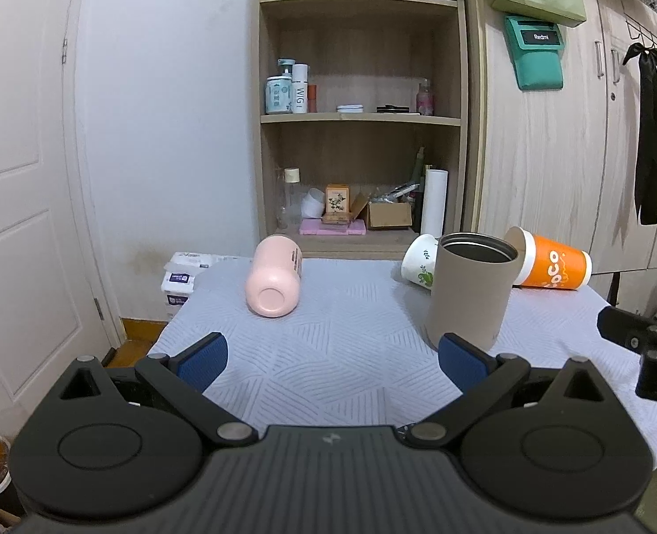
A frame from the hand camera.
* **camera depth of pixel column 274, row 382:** 261 mm.
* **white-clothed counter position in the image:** column 347, row 362
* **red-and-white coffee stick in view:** No.
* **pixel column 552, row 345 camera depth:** 289 mm.
